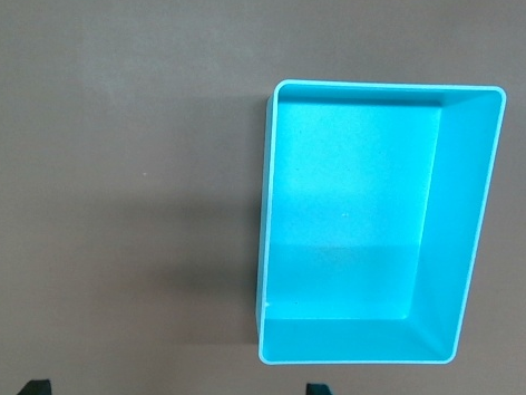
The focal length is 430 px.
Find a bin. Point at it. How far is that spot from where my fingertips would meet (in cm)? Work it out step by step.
Where the fingertips would meet: at (182, 394), depth: about 16.4 cm
Bin: at (370, 237), depth: about 57.8 cm
Forward = object depth - fingertip depth = 57.8 - 16.4 = 41.4 cm
Right of the fingertips: about 22.5 cm
Down from the fingertips: about -6.0 cm
Total distance = sqrt(forward^2 + right^2 + down^2) = sqrt(41.4^2 + 22.5^2 + (-6.0)^2) = 47.5 cm
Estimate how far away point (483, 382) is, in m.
0.644
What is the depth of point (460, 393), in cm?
64.8
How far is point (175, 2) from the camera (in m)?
0.496
